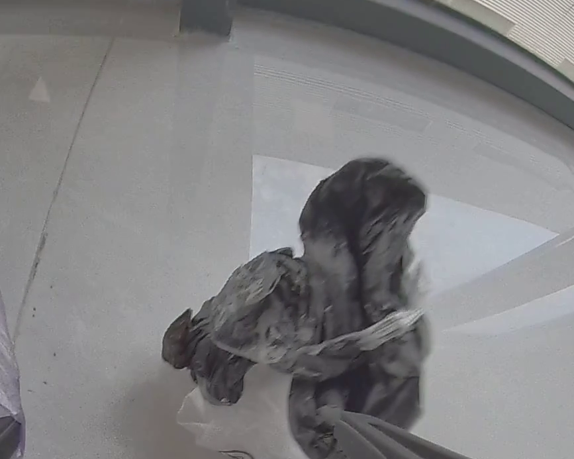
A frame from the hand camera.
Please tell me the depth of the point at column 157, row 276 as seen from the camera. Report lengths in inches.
Approximately 9.7 inches.
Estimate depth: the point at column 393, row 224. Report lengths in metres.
Somewhere near 0.123 metres.
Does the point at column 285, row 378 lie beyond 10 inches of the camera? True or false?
False
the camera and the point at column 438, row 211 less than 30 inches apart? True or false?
True
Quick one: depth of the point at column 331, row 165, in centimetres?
Its depth is about 35.2 centimetres.
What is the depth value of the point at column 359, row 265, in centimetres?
12.3 centimetres, roughly.
